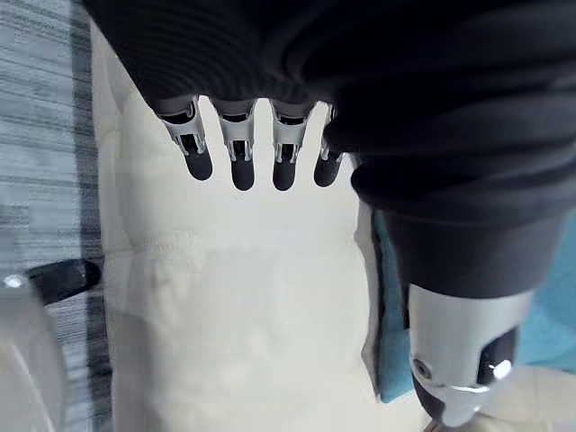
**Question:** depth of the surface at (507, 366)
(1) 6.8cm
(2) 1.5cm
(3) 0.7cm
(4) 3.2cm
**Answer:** 1

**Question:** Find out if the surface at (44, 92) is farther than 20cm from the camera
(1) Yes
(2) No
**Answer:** 1

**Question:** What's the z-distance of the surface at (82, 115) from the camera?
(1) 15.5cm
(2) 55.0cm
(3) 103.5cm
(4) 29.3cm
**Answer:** 2

